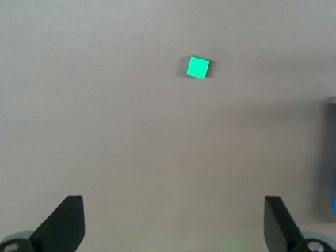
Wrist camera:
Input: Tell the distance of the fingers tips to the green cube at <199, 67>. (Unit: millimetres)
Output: Close to 427mm.
